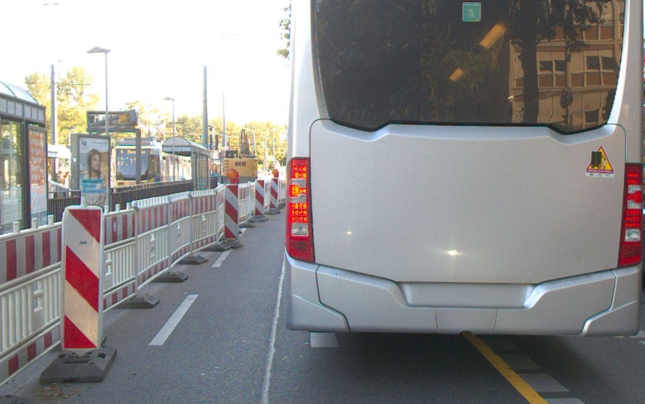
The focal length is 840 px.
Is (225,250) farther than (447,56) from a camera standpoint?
Yes

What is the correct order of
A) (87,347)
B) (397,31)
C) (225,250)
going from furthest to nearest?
(225,250)
(87,347)
(397,31)

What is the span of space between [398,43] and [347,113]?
0.57 m

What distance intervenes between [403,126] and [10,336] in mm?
2909

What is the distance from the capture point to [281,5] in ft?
150

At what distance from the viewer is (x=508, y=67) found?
5576mm

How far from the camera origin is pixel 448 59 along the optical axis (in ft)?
18.5

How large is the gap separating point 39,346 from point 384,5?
348cm

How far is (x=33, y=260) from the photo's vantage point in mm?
6302

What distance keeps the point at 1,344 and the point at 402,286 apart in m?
2.60

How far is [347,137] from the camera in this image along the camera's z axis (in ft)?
18.7

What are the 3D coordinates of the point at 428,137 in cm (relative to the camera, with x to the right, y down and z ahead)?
(71, -41, 565)

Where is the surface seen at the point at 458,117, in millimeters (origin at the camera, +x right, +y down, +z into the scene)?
(922, -544, 5630)

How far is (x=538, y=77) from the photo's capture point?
559 cm

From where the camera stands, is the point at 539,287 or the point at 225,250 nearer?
the point at 539,287

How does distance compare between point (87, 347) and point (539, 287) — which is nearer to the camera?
point (539, 287)

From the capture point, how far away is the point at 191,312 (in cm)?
912

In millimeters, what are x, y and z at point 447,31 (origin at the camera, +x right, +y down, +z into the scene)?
(850, -1105, 5646)

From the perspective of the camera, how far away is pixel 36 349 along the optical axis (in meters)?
6.12

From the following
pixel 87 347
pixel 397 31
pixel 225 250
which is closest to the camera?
pixel 397 31

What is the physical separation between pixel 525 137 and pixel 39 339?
377cm

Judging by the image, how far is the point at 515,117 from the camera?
562 cm

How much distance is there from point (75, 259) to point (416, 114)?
280 centimetres
